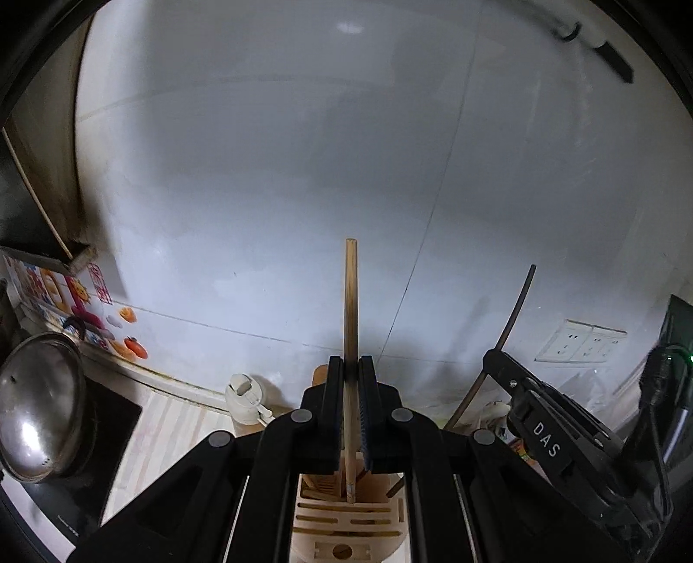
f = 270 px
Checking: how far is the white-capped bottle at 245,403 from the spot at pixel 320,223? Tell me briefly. ~242 millimetres
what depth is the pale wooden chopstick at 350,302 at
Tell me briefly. Its depth is about 127 millimetres.
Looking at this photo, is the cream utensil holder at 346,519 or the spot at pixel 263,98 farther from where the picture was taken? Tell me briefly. It would be the cream utensil holder at 346,519.
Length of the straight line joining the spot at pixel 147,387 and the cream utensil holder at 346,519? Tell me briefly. It's about 482 millimetres.
